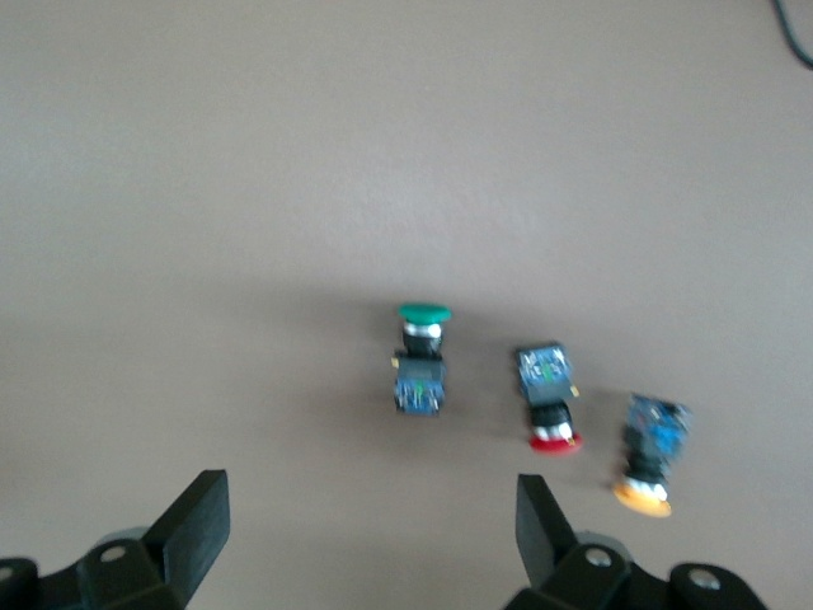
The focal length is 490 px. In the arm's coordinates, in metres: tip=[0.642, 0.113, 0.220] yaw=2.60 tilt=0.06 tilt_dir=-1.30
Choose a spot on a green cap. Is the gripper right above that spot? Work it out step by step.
Green cap: pixel (422, 314)
Spot straight below the gripper: (404, 371)
Gap right in the picture ≈ 0.013 m
Gap up in the picture ≈ 0.040 m
Picture right, in the arm's axes = (cos(yaw), sin(yaw)) = (cos(2.60), sin(2.60)) = (-0.857, 0.516)
Picture up, in the arm's axes = (-sin(yaw), cos(yaw)) = (-0.516, -0.857)
Move = gap right · picture right + gap up · picture up = 0.013 · (-0.857, 0.516) + 0.040 · (-0.516, -0.857) = (-0.032, -0.028) m
Goal = tip + move = (0.642, 0.113) + (-0.032, -0.028) = (0.610, 0.085) m
Length of the move = √((-0.032)² + (-0.028)²) = 0.043 m
Lined up (within 0.02 m)? 0.043 ≥ 0.02, so no
